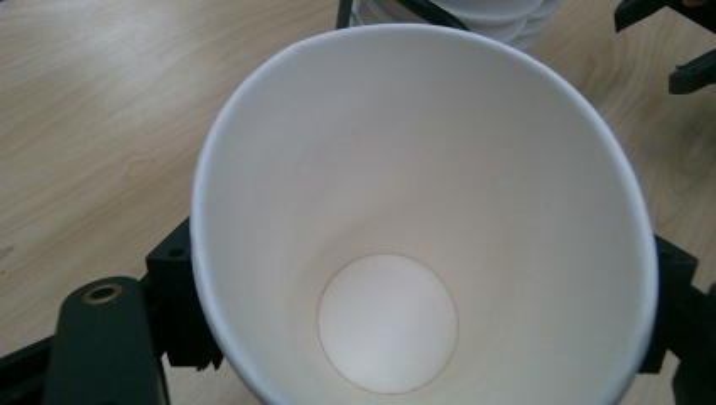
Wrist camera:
distance from camera to the spot at pixel (191, 140)?
About 0.243 m.

distance from camera to the spot at pixel (7, 216)?
About 0.198 m.

distance from camera to the spot at pixel (222, 70)?
About 0.279 m.

